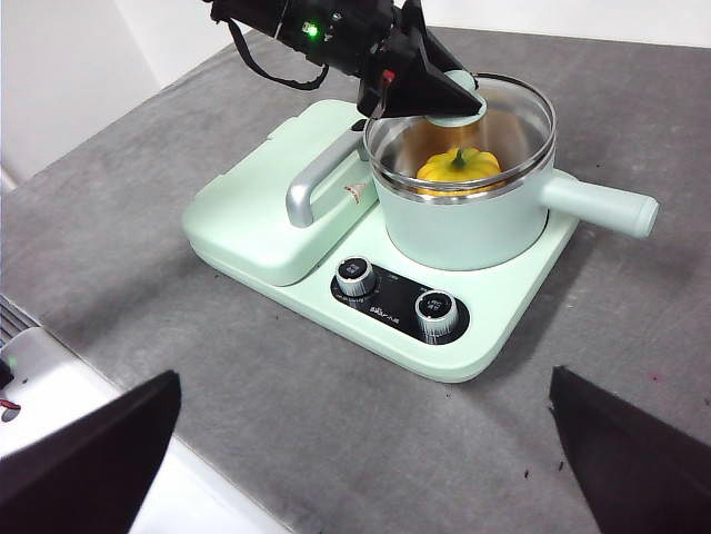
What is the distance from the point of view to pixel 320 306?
44.8 centimetres

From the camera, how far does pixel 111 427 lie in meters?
0.094

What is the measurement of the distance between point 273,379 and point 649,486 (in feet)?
1.358

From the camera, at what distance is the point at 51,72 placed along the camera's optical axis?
4.488 feet

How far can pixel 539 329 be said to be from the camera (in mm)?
450

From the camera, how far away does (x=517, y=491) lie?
0.364 m

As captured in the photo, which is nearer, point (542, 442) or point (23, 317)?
point (542, 442)

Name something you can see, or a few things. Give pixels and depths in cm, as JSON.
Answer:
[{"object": "yellow-orange pumpkin", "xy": [458, 168], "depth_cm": 44.7}, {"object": "lid", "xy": [507, 110], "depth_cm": 45.0}, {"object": "steamer", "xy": [467, 229], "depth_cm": 40.6}]

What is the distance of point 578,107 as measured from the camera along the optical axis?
2.155ft

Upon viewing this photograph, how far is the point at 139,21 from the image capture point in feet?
4.666

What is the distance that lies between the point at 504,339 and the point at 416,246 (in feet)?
0.360

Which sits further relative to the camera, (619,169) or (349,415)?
(619,169)

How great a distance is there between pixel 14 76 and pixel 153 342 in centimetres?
118.2

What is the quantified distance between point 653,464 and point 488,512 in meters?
0.312

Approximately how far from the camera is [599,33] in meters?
0.761

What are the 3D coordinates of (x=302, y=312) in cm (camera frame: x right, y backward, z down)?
(-5.9, -47.4, 4.4)

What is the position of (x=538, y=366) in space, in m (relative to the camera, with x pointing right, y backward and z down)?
(0.147, -0.426, 0.086)

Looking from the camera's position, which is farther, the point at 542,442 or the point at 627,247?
the point at 627,247
